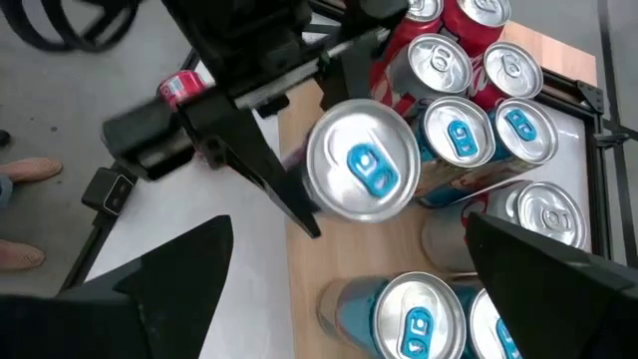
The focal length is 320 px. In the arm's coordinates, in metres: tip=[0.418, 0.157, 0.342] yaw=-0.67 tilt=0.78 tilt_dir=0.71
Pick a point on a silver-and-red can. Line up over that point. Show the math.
Silver-and-red can: pixel (508, 73)
Where the gripper would land: (289, 282)
Error right in the image ≈ 0.156 m
Error up in the image ≈ 0.151 m
Image right, in the arm's axes = (cos(yaw), sin(yaw)) = (cos(-0.67), sin(-0.67)) = (0.784, -0.621)
Image up, in the arm's axes = (-sin(yaw), cos(yaw)) = (0.621, 0.784)
Move = error right × image right + error up × image up = 0.156 × (0.784, -0.621) + 0.151 × (0.621, 0.784) = (0.216, 0.022) m
New position = tip + move = (0.418, 0.157) + (0.216, 0.022) = (0.634, 0.179) m
Length of the move = √(0.216² + 0.022²) = 0.217 m
Lined up before the move (within 0.02 m)? 0.217 ≥ 0.02, so no
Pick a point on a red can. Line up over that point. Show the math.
Red can: pixel (475, 18)
Where the gripper would land: (289, 282)
Error right in the image ≈ 0.127 m
Error up in the image ≈ 0.194 m
Image right, in the arm's axes = (cos(yaw), sin(yaw)) = (cos(-0.67), sin(-0.67)) = (0.784, -0.621)
Image up, in the arm's axes = (-sin(yaw), cos(yaw)) = (0.621, 0.784)
Move = error right × image right + error up × image up = 0.127 × (0.784, -0.621) + 0.194 × (0.621, 0.784) = (0.220, 0.073) m
New position = tip + move = (0.418, 0.157) + (0.220, 0.073) = (0.638, 0.230) m
Length of the move = √(0.220² + 0.073²) = 0.232 m
Lined up before the move (within 0.02 m)? 0.232 ≥ 0.02, so no
